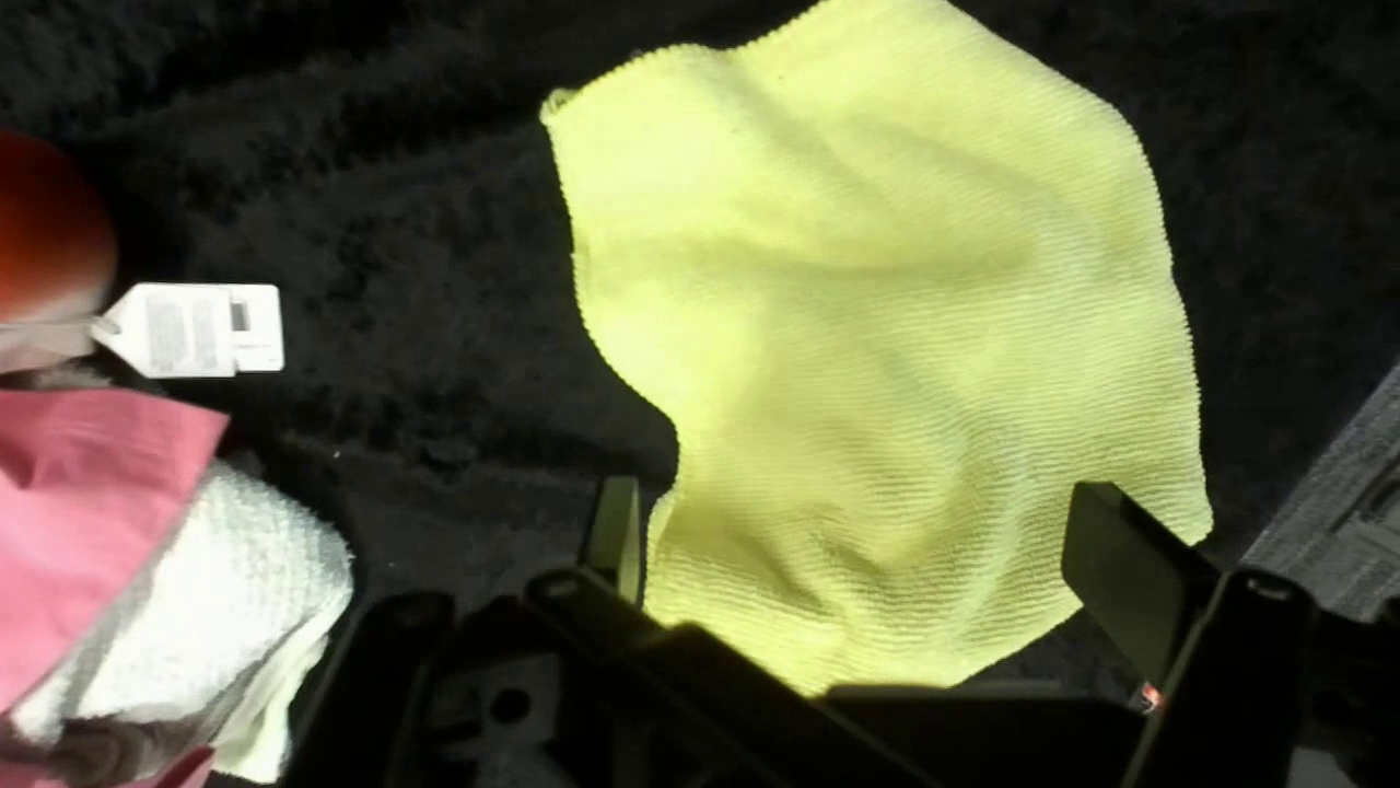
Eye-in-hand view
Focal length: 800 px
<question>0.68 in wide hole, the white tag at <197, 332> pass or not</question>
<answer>No.</answer>
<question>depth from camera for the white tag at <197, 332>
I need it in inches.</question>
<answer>10.7 in.</answer>
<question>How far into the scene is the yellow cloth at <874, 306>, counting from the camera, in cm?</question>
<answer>21.1 cm.</answer>
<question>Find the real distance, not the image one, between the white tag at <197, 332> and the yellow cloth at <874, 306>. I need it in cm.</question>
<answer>22.4 cm.</answer>
